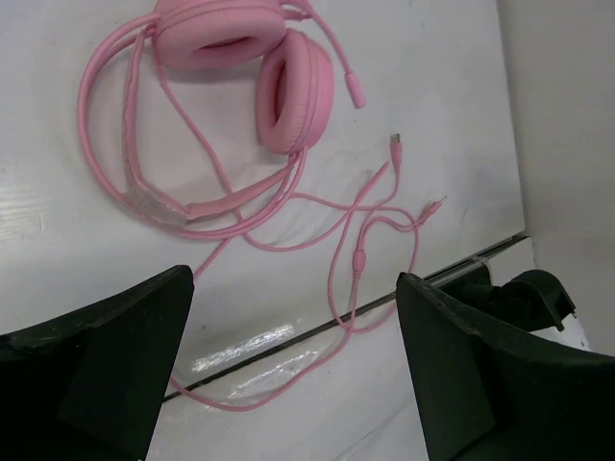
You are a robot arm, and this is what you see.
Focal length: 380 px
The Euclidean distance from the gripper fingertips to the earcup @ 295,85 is twenty centimetres.
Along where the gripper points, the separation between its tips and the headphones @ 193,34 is nineteen centimetres.
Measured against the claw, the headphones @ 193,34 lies left.
